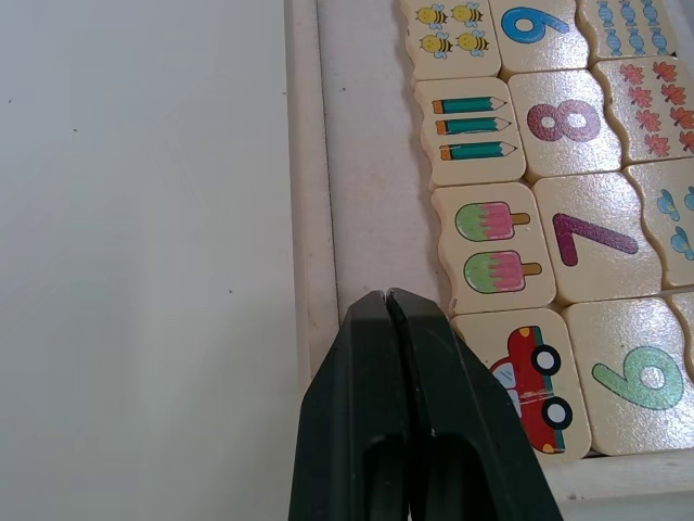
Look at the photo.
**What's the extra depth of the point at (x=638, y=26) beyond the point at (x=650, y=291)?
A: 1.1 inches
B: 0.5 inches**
A

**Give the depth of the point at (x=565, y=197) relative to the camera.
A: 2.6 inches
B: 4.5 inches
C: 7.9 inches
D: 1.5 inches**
B

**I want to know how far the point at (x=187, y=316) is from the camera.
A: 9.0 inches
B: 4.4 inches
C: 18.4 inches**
B

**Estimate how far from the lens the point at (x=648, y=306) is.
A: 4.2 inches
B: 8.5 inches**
A

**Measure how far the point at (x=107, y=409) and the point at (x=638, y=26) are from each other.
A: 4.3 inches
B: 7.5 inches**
B

